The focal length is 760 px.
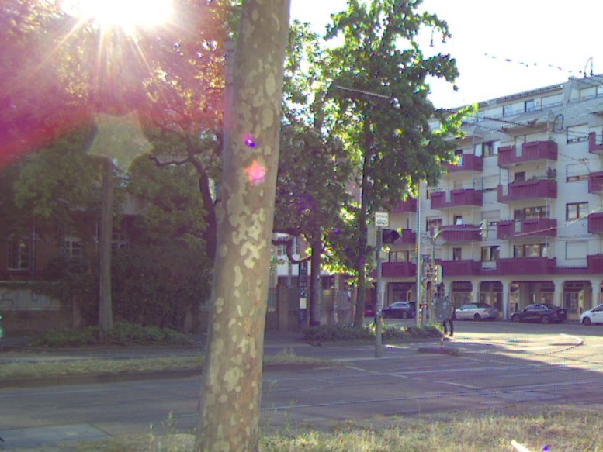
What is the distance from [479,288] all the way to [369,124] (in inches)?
1750

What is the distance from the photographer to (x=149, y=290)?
92.2 feet

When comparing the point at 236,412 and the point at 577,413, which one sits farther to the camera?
the point at 236,412

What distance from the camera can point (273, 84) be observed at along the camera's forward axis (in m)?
4.83

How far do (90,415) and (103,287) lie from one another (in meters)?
14.2

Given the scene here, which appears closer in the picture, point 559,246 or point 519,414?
point 519,414

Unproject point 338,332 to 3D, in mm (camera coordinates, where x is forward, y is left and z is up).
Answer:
(26434, -1332, -3539)

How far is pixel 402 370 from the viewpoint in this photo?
14.5 meters

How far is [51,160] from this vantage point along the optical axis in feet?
75.8

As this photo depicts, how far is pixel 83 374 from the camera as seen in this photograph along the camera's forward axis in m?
13.6

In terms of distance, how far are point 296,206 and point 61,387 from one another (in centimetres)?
1592

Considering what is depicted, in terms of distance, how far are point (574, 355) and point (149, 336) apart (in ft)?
40.6

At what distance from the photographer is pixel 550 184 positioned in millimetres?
55827

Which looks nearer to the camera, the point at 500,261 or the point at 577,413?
the point at 577,413

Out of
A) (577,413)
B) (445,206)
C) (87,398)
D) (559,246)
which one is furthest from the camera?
(445,206)

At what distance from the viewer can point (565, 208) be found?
5573cm

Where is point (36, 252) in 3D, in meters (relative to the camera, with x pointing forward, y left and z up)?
(44.93, 14.67, -1.49)

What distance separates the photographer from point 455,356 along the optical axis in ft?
59.3

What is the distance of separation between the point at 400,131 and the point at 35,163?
1225 cm

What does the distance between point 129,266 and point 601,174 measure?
36.0m

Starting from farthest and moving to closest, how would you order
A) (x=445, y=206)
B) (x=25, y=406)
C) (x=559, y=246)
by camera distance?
(x=445, y=206)
(x=559, y=246)
(x=25, y=406)

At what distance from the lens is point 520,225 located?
5629 centimetres

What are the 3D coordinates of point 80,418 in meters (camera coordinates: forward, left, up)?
(9.43, 2.63, -2.24)
